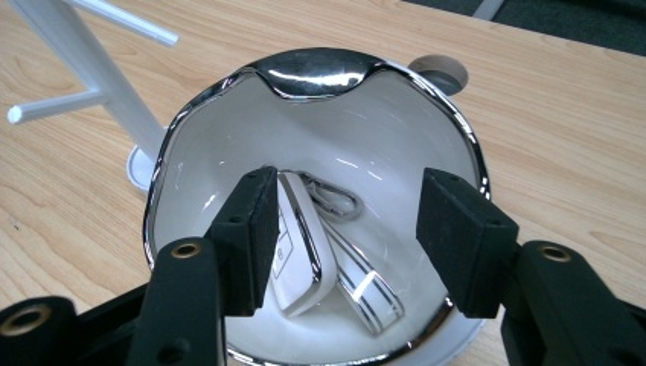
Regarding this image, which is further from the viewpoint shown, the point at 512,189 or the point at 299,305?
the point at 512,189

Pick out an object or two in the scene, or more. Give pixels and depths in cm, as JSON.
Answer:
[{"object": "small grey round disc", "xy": [445, 72], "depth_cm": 27.7}, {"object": "white key fob", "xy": [300, 246], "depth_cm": 15.2}]

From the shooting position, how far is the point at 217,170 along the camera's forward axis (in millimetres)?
166

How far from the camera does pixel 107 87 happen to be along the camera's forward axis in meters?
0.174

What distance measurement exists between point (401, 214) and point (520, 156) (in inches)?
4.42

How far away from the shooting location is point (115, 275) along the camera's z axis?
0.212 metres

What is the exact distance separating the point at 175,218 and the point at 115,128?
0.187m

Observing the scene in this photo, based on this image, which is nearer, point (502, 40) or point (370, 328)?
point (370, 328)

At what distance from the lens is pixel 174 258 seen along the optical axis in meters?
0.065

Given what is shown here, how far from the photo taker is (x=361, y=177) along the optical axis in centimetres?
18.5

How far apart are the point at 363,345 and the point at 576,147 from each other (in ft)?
0.682

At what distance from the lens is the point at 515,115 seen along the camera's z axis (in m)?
0.245

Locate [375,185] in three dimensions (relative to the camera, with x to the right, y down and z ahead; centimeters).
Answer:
(2.9, 0.1, 18.3)

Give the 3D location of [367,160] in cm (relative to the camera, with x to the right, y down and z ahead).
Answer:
(2.5, -1.2, 17.9)

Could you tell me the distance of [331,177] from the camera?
187mm

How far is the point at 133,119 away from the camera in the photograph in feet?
0.643

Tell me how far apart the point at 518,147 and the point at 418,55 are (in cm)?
11.6
